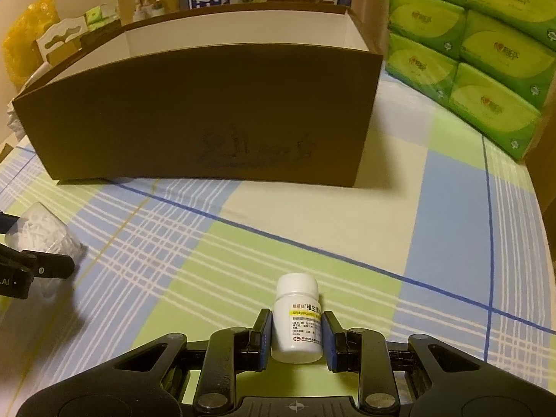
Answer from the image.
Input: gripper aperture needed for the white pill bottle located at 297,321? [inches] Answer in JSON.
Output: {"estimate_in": 0.9}
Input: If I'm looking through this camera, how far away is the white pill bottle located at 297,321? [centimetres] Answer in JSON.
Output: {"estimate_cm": 12.6}
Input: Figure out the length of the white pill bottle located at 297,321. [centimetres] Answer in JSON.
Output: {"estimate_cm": 4.5}
